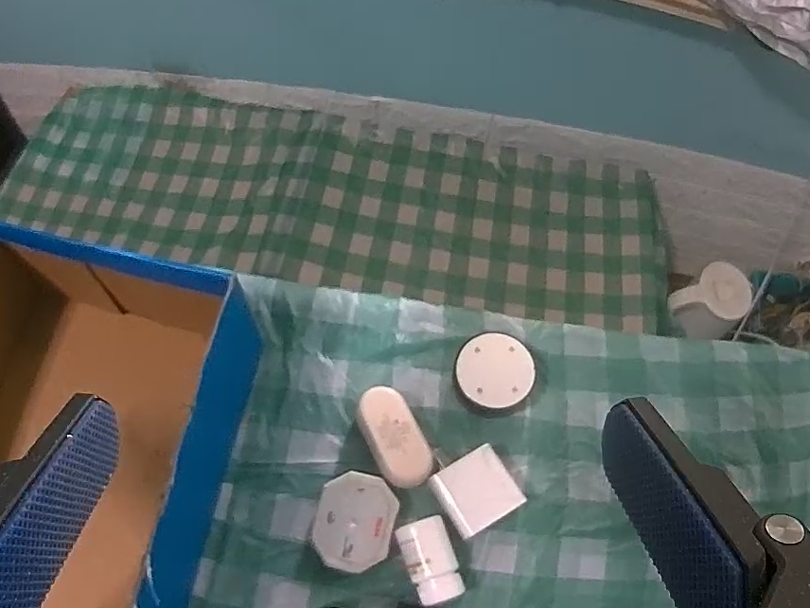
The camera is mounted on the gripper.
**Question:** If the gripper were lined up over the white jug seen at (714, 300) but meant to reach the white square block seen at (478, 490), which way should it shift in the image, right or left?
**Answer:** Left.

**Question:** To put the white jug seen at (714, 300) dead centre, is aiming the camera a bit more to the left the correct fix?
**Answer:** No.

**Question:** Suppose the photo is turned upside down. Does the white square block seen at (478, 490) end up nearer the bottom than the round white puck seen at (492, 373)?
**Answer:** No.

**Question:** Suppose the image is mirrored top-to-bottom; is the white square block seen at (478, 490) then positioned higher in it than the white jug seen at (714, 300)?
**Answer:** Yes.

